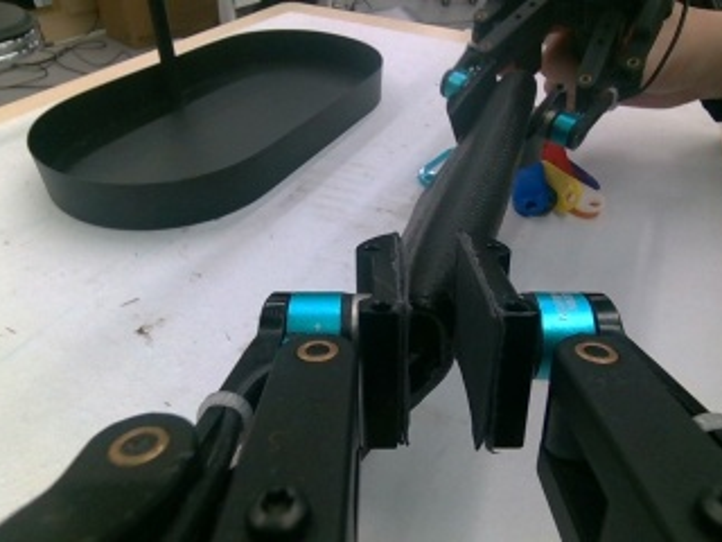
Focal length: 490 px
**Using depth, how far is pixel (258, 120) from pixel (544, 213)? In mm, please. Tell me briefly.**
It comes to 228 millimetres.

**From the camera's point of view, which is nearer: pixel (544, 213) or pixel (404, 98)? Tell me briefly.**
The closer one is pixel (544, 213).

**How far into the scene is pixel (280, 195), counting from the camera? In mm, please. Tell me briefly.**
Roughly 310 millimetres.

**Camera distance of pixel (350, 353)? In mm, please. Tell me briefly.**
Pixel (350, 353) sits about 73 millimetres away.

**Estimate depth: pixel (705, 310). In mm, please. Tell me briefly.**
It's about 239 millimetres away.

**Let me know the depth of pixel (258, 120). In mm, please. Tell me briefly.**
Looks like 387 millimetres.

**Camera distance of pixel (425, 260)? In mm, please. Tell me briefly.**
I'd say 130 millimetres.

